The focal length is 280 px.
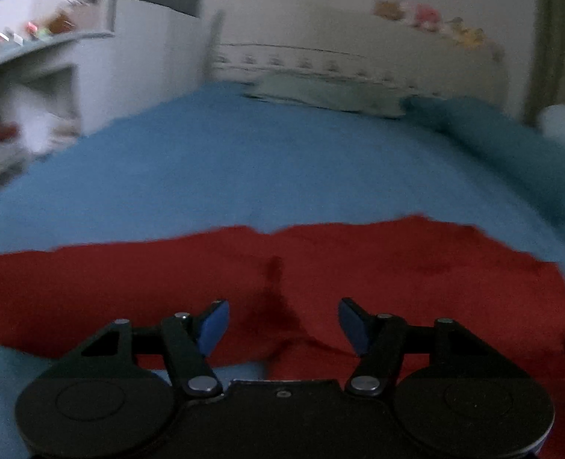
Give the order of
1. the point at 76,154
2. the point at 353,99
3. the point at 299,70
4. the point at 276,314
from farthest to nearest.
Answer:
the point at 299,70 > the point at 353,99 > the point at 76,154 > the point at 276,314

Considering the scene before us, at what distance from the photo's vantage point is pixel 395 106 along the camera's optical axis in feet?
3.405

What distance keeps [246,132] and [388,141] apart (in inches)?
15.84

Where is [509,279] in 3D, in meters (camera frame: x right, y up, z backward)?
(0.299, -0.063, -0.257)

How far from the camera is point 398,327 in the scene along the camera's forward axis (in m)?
0.089

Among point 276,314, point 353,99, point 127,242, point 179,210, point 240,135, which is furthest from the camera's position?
point 353,99

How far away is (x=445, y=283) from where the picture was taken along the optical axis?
24.7cm

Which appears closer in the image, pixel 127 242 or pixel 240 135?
pixel 127 242

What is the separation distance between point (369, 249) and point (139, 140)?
0.490 m

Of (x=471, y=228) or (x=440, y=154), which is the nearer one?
(x=471, y=228)

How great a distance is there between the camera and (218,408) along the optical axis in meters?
0.049

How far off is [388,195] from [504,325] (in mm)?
269

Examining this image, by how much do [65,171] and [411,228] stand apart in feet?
1.804

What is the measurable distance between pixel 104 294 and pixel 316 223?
0.239m

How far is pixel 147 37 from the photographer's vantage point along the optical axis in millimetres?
791

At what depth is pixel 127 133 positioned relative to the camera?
0.508 metres

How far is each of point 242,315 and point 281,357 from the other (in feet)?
0.153

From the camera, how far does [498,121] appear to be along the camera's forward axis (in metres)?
0.665

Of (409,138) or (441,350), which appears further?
(409,138)

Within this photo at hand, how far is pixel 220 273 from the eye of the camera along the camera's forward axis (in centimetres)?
23.1

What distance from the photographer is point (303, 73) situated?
1280 mm

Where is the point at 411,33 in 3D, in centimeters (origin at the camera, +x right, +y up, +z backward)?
(72.4, 112.8, -110.5)

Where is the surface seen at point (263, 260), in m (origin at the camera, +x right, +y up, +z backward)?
(-0.018, -0.029, -0.252)
